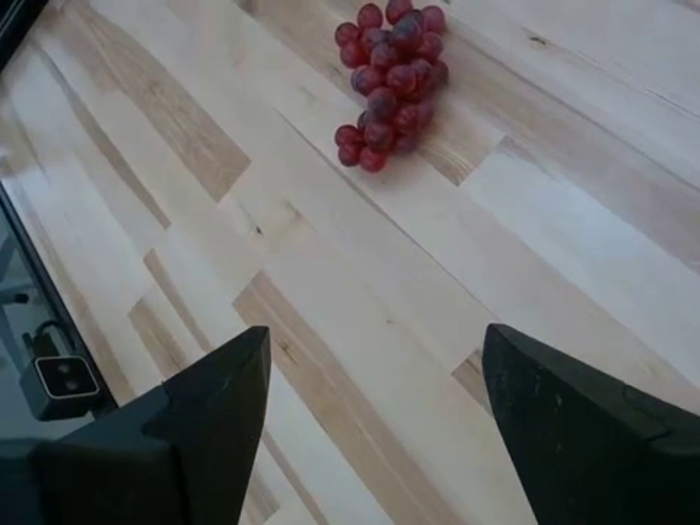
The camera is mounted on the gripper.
the point at (282,37) range from camera = 40 cm.
the point at (540,47) distance from lens = 31 cm.
sensor-to-point at (321,219) distance = 35 cm.
viewer distance to the point at (219,32) = 44 cm.
